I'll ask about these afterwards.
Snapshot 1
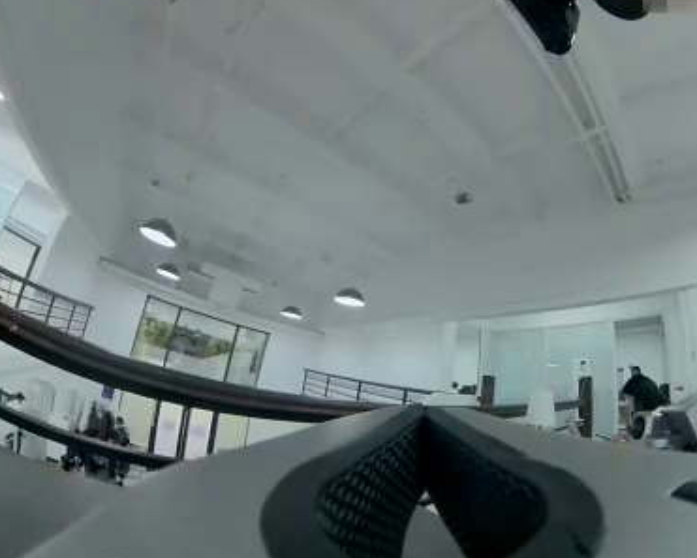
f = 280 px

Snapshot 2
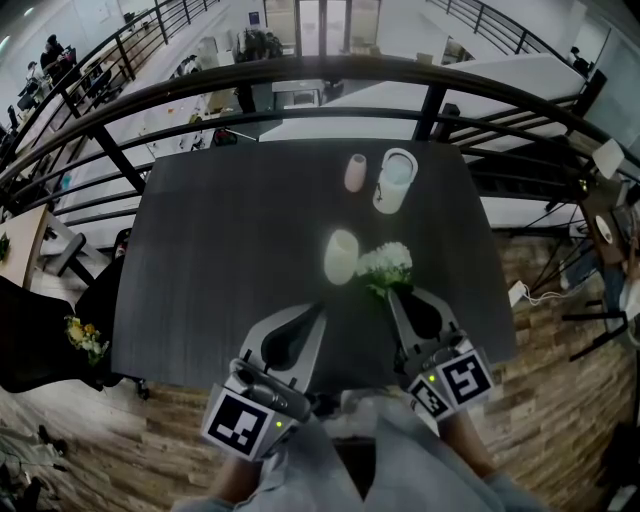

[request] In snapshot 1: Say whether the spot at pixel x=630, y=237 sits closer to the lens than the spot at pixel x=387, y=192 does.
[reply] Yes
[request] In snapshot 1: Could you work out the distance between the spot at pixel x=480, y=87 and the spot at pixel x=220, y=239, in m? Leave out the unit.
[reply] 5.99
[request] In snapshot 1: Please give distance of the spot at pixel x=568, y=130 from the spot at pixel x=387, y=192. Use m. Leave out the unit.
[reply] 2.60
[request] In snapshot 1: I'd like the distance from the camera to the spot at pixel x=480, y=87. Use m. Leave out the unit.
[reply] 2.16
